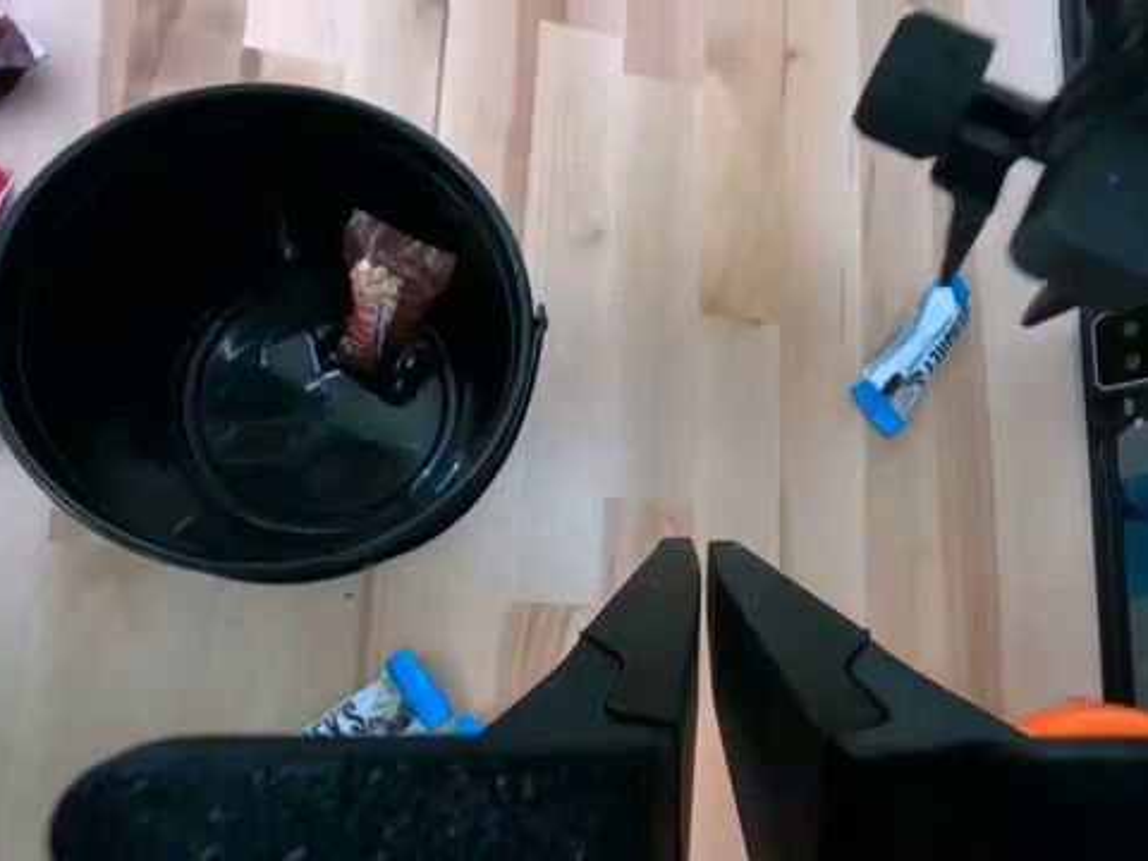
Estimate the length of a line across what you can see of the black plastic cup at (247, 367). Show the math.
True size ≈ 14.6 cm
Endpoints: (197, 571), (317, 88)
Apparent size = √((317 - 197)² + (571 - 88)²) = 498 px
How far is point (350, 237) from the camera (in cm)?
27.5
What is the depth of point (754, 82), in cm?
41.0
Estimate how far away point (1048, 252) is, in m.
0.25
